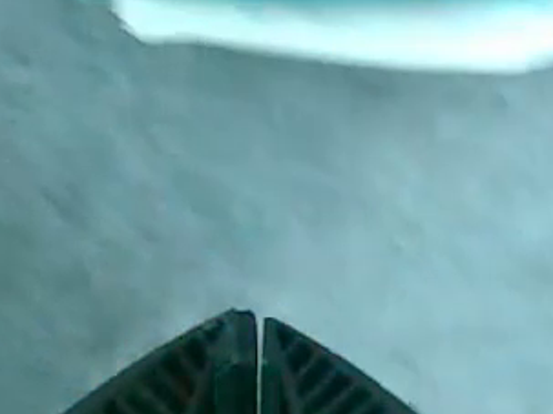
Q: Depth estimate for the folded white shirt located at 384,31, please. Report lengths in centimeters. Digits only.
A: 21.1
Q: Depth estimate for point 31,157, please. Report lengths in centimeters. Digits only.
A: 24.5
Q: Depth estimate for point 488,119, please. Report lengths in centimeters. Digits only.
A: 26.4
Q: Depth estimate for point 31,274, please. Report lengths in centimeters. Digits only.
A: 25.2
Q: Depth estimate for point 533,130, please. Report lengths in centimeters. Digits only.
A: 26.7
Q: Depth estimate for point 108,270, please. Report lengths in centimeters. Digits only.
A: 25.6
